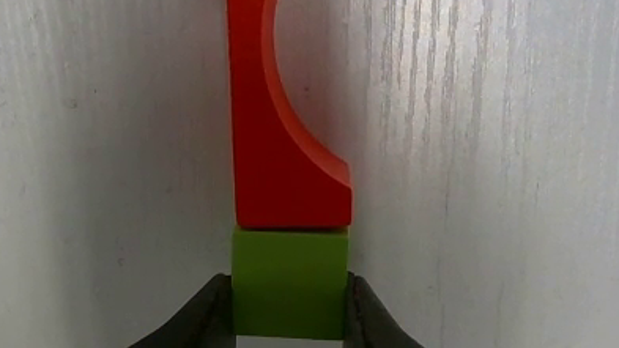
Query: Looking at the lime-green cube seen at (290, 274), how wide is it (millimetres)? No need to be exact. Answer in JSON.
Result: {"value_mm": 25}
Query: Please report the distance between the lens and the lime-green cube seen at (290, 274). Measure in millimetres. No need to be exact. Answer in JSON.
Result: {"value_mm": 134}
